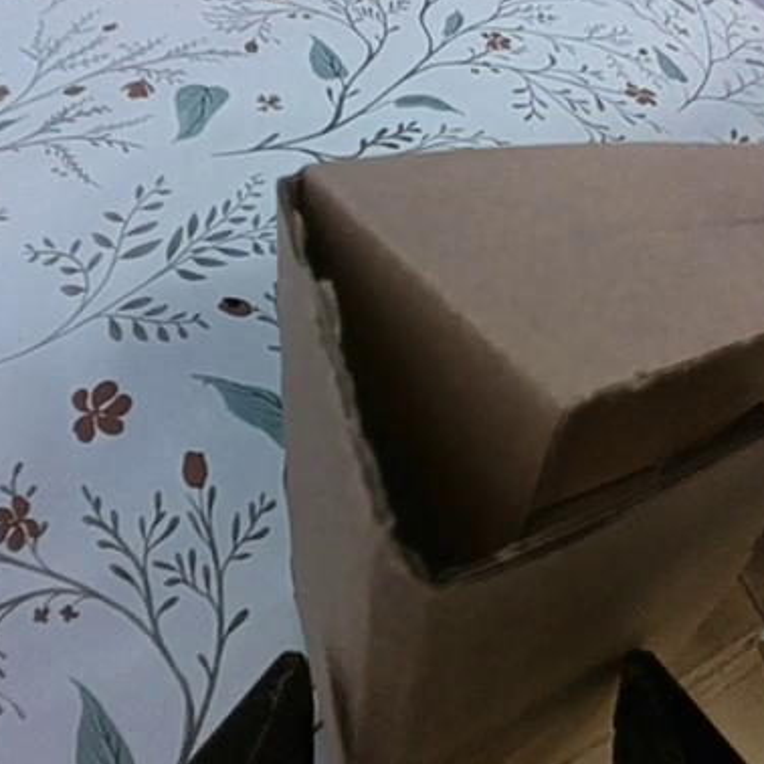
Query: Up or down in the image to point at the box at (573, 364)? Answer in a sentence.
Result: As shown by the wrist cam, the gripper reaches the box at (573, 364) in aim by moving up.
Query: Relative to my fingertips, how far to the side is the box at (573, 364)? Report lengths in inches. Answer in a sentence.
Result: The horizontal offset in the image from the tool tip to the box at (573, 364) is 0.3 inches right.
Query: distance camera the box at (573, 364)
Report lengths in inches. Answer in a sentence.
Result: The estimated depth of the box at (573, 364) from the camera is 2.1 inches.
